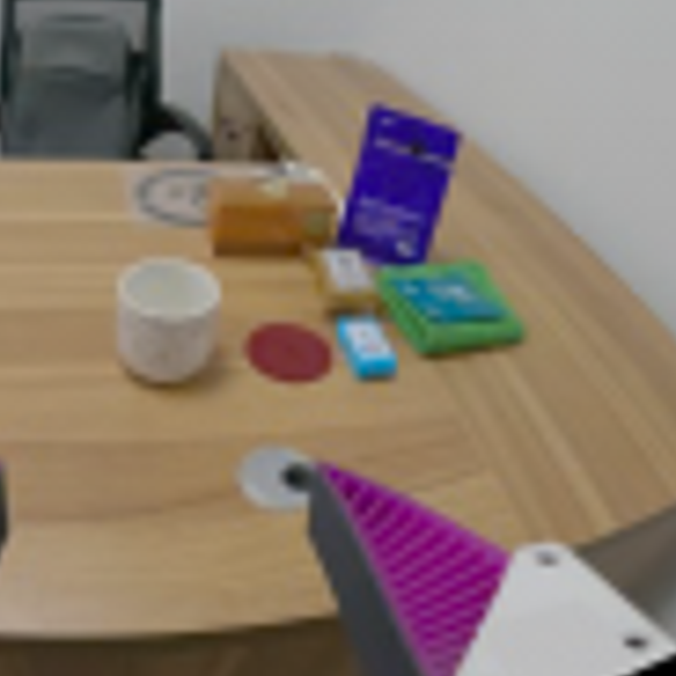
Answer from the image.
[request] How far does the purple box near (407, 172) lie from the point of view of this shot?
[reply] About 0.786 m.
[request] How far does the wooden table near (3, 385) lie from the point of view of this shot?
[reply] About 0.521 m.
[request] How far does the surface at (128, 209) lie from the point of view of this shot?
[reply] About 0.815 m.
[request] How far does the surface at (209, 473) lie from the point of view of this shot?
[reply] About 0.515 m.
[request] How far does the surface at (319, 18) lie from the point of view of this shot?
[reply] About 1.914 m.
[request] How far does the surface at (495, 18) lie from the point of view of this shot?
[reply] About 1.232 m.
